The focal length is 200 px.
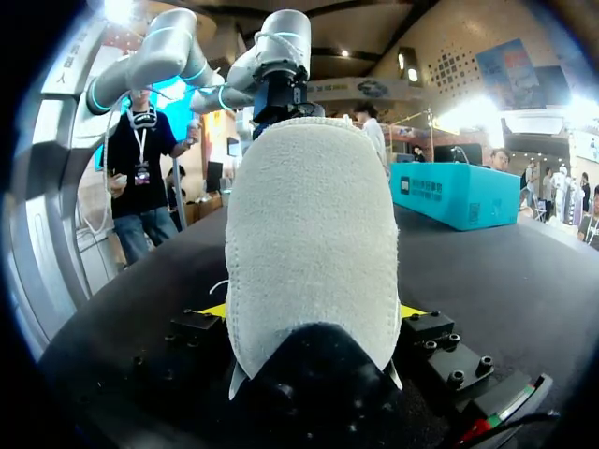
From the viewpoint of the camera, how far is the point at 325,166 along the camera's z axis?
0.214 ft

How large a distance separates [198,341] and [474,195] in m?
0.47

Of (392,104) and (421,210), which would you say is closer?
(421,210)

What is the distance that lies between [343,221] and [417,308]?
0.14 metres

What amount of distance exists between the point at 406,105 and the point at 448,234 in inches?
263.32

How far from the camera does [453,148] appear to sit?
14.263 ft

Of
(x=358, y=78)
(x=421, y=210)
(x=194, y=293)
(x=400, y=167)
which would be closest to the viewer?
(x=194, y=293)

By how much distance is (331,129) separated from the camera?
68 mm

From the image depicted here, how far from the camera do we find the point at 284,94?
232 mm

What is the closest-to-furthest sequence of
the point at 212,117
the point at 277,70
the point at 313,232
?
the point at 313,232
the point at 277,70
the point at 212,117

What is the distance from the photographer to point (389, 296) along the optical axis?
0.06m

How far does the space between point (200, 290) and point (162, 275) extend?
9.1 cm

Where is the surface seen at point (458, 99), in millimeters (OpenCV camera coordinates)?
(4268, -3838, 3605)

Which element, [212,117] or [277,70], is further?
[212,117]

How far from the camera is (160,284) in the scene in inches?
7.54

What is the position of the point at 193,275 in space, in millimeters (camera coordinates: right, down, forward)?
(-158, 60, 221)

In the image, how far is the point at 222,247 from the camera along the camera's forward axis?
0.32m

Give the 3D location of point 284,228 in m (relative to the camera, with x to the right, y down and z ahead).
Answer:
(-0.009, 0.000, 0.062)

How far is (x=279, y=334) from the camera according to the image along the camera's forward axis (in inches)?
2.18

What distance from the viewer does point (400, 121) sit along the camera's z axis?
17.299ft

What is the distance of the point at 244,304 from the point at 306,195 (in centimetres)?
4.2

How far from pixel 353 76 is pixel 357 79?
1.686 ft

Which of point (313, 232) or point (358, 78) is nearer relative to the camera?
point (313, 232)
